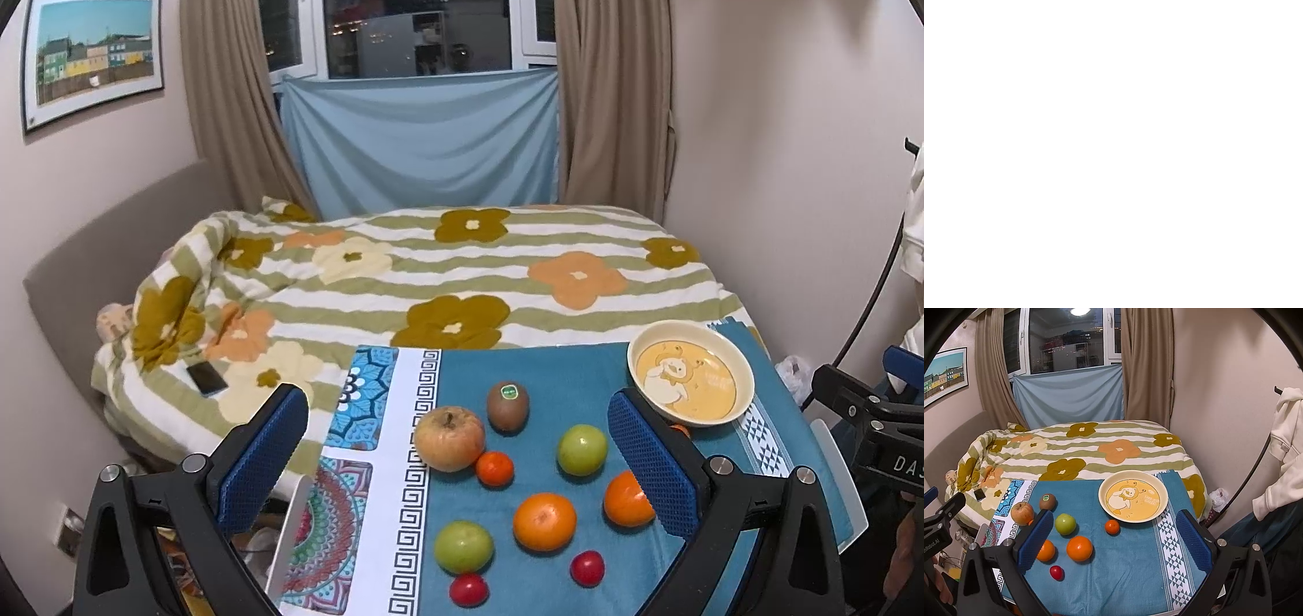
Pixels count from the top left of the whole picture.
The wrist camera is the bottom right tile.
Looking at the picture, what's the actual width of the small mandarin at column 1112, row 526? A rough figure will do. 0.04 meters.
Is the small mandarin at column 1112, row 526 or is the duck cartoon at column 1120, row 500 the farther one from the camera? The duck cartoon.
What's the depth to the blue towel-covered desk at column 1125, row 580? A rough figure will do. 0.25 meters.
